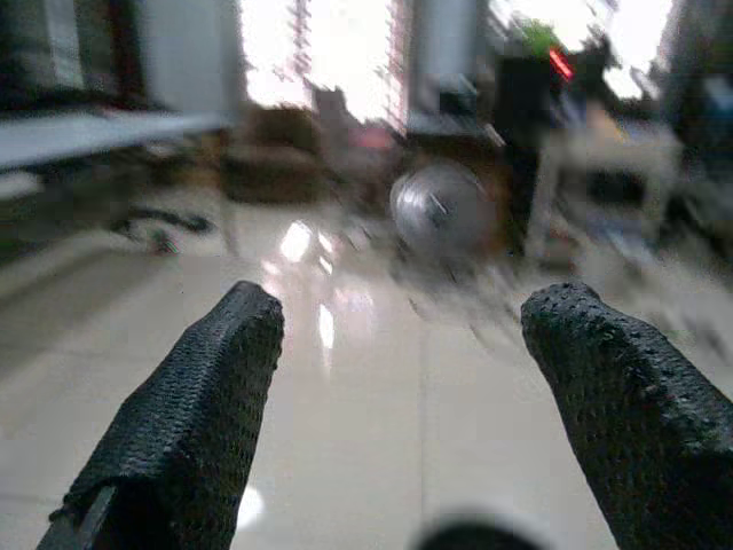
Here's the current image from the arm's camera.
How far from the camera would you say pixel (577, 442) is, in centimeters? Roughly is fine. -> approximately 8 cm
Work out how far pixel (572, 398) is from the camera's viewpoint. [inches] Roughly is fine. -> approximately 3 in
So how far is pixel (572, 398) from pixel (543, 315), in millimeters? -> approximately 18 mm
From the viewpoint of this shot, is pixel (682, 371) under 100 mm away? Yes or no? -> yes
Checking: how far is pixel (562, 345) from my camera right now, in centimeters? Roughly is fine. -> approximately 9 cm
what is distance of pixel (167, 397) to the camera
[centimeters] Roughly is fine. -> approximately 6 cm
